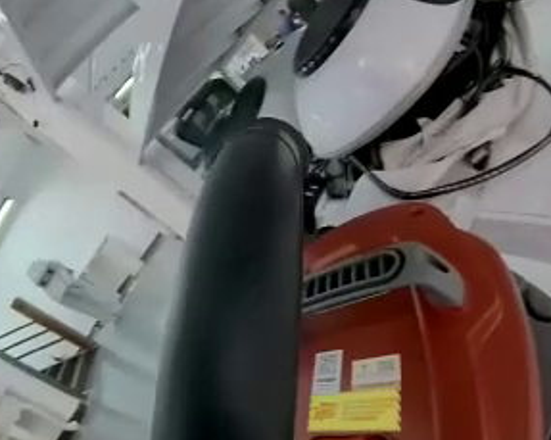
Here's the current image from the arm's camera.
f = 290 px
The spot at [340, 243] from the spot at [304, 91], distance, in metres?

about 0.250 m

closest to cam between the spot at [342, 191] and the spot at [8, 131]?

the spot at [342, 191]

Where in the image can you see the dark handle tube? It may not be in the frame, in which case answer skip.

[227, 348]

